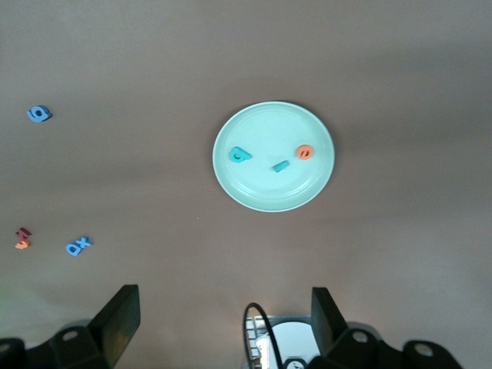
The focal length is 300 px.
Which way is the blue plate at (258, 168) from the fingertips, left or right, and how far in cm? A rough figure will do.
right 3 centimetres
how far ahead of the gripper tips is the blue plate at (258, 168) along its axis
Report lengths in cm. A rough figure will do.
roughly 37 centimetres
Gripper vs the blue plate at (258, 168) in the camera picture: move up or move down to point straight at it?
up
